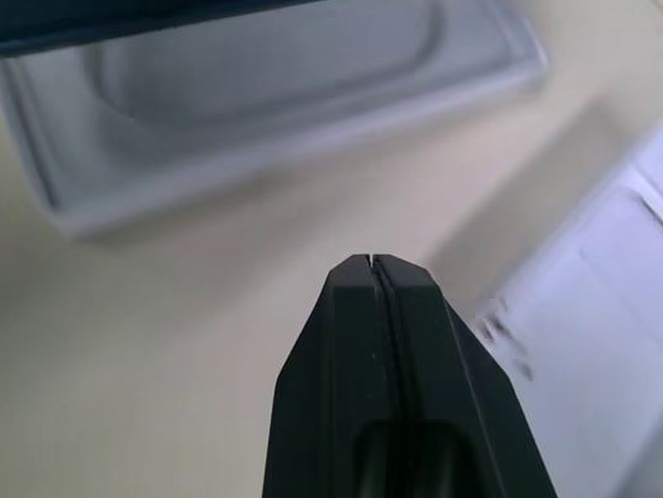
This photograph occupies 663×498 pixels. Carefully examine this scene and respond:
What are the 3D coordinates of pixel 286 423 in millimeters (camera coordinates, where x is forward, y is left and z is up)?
(62, 6, -22)

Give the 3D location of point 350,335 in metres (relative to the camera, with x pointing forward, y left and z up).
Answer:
(0.068, -0.003, -0.012)

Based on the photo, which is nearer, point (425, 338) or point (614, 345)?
point (425, 338)

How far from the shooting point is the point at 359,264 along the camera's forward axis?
9.0 centimetres

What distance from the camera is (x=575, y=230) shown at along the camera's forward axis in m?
0.186

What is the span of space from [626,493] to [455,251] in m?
0.097

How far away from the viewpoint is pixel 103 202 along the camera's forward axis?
0.146m

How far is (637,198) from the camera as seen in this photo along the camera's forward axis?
196mm

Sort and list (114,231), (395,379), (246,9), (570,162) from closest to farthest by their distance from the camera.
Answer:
(395,379) → (246,9) → (114,231) → (570,162)

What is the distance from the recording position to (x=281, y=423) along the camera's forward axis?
6.2cm

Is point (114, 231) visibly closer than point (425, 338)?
No

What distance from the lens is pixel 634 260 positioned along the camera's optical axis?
19.0cm

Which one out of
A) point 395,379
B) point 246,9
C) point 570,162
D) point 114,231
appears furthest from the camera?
point 570,162

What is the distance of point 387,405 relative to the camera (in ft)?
0.194

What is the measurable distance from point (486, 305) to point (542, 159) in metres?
0.066

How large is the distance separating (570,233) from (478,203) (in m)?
0.038

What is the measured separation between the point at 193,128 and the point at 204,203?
0.026 m

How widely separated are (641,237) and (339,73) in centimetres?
13.4

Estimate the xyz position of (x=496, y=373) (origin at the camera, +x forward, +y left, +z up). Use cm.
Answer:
(6.8, -2.3, -1.7)

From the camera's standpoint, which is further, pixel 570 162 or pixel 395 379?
pixel 570 162

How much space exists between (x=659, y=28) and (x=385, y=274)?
0.234m

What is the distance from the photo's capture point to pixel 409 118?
0.591 ft

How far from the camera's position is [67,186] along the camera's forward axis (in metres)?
0.144
